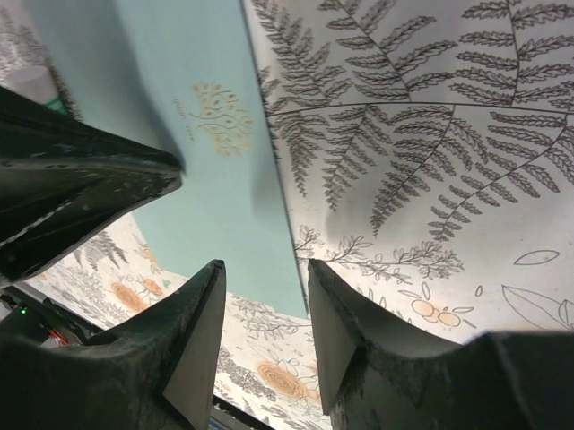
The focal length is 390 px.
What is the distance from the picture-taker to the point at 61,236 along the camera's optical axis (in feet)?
0.503

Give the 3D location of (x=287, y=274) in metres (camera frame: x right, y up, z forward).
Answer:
(0.000, -0.029, 0.190)

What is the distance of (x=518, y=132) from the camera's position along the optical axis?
0.337 feet

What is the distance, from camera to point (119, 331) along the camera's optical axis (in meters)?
0.078

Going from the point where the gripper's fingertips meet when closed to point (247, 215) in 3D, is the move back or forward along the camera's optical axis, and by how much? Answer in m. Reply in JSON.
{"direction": "forward", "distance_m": 0.028}

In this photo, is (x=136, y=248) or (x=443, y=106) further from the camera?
(x=136, y=248)

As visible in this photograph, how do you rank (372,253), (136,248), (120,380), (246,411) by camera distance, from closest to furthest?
(120,380) → (372,253) → (136,248) → (246,411)

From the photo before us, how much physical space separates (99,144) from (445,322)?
0.152 metres

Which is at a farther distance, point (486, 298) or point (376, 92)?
point (486, 298)

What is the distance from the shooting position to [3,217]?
0.433 feet

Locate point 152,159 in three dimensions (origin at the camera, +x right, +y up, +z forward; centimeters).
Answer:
(-5.6, 2.3, 15.8)

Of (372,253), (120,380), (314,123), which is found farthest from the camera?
(372,253)

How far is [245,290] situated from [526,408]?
0.196 m

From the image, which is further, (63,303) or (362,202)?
(63,303)

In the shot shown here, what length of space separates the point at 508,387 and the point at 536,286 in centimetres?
11.6

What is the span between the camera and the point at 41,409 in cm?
3.6

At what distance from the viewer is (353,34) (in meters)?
0.106

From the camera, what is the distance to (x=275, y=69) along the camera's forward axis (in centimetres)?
12.4

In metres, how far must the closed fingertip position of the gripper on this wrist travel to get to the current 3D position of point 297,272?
0.040

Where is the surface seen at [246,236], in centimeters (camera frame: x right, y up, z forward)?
(-2.0, -1.1, 18.7)

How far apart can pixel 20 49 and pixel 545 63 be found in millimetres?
214

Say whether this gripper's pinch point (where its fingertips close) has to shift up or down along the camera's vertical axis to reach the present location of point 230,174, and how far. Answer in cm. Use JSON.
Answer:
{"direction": "up", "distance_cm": 3.7}

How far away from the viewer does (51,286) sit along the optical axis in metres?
0.426

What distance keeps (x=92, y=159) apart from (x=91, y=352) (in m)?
0.099

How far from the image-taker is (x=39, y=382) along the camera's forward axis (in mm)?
36

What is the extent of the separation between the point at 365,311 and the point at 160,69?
0.117 metres

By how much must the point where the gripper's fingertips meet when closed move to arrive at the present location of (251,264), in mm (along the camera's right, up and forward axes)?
(-10, -6, 51)
